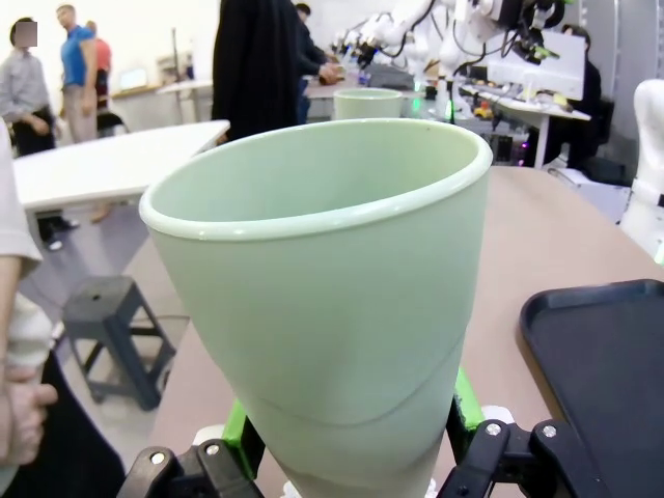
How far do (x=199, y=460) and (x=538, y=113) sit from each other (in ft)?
7.809

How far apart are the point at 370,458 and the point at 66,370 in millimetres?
1726

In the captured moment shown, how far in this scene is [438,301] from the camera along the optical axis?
6.8cm

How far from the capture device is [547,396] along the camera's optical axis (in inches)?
9.63

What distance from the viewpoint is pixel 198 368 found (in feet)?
0.936

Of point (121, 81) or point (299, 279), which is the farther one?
point (121, 81)

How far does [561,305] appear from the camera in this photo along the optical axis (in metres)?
0.328

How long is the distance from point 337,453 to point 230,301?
2.10 inches

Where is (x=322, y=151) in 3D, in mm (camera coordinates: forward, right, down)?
(122, -3, -34)

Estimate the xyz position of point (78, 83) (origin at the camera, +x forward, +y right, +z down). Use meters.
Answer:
(2.111, -1.842, -1.255)

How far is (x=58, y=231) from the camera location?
2.458 m

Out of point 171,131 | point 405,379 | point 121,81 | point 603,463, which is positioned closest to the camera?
point 405,379

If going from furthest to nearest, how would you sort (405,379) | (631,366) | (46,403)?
(46,403) > (631,366) > (405,379)

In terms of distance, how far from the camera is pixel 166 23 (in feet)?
11.450

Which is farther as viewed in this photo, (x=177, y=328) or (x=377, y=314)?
(x=177, y=328)

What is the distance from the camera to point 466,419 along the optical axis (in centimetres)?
10.5

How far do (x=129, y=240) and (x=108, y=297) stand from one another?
4.408 ft

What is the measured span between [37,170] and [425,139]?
4.184ft

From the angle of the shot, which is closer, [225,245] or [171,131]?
[225,245]

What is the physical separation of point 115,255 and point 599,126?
11.346 feet

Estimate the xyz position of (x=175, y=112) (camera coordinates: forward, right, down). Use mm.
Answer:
(3451, -1584, -1461)

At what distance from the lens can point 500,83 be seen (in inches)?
75.32

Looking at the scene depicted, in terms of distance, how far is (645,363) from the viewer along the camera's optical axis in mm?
250
